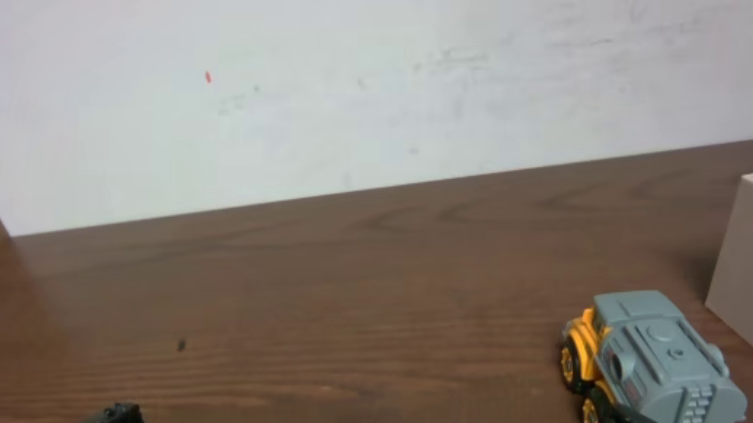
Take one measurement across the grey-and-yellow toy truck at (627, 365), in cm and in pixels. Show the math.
Real size: about 9.3 cm
Opposite edges: (562, 361), (728, 372)
Size in pixels = sqrt((728 - 562)^2 + (372 - 361)^2) = 166 px
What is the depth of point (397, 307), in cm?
39.6
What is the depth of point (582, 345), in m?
0.27
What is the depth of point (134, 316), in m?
0.45
